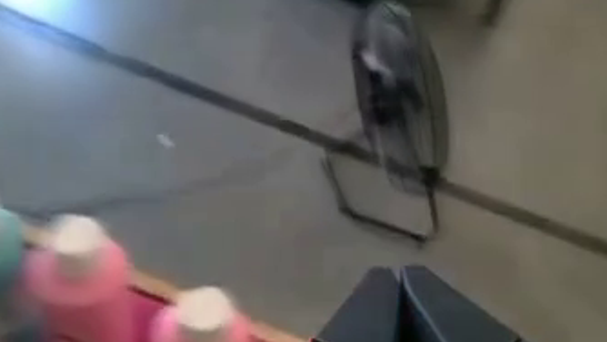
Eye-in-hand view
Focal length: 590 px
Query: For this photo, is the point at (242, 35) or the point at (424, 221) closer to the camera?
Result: The point at (424, 221).
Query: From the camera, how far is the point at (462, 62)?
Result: About 2.62 m.
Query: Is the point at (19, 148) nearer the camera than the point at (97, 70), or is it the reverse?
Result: The point at (19, 148).
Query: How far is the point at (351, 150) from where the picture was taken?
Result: About 2.02 m.
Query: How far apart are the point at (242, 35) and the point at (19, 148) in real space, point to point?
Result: About 1.01 m.
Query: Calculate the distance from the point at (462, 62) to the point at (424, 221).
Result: About 1.09 m.
